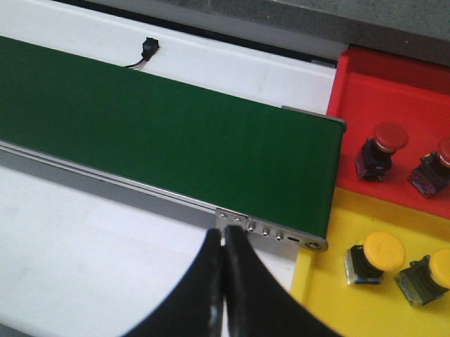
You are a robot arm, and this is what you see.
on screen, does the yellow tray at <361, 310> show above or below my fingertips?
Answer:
In the picture, the yellow tray at <361, 310> is below the fingertips.
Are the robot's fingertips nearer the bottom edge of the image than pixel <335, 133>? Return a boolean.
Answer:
True.
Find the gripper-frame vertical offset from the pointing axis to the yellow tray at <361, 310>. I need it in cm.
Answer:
The up/down offset of the yellow tray at <361, 310> from the tool axis, in gripper coordinates, is 19.7 centimeters down.
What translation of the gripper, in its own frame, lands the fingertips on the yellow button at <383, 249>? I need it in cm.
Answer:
Move the gripper 14.1 centimeters right, 11.6 centimeters down and 17.1 centimeters forward.
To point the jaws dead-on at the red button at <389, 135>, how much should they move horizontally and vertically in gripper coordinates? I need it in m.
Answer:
The alignment correction needed for the red button at <389, 135> in the gripper frame is 0.178 meters right and 0.037 meters down.
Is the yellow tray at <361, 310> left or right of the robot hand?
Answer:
Right, that's it.
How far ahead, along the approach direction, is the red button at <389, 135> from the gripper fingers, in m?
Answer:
About 0.272 meters.
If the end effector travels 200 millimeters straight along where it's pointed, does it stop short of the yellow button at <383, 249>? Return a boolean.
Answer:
False
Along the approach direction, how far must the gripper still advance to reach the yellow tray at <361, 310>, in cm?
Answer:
Estimated 18.2 centimeters.
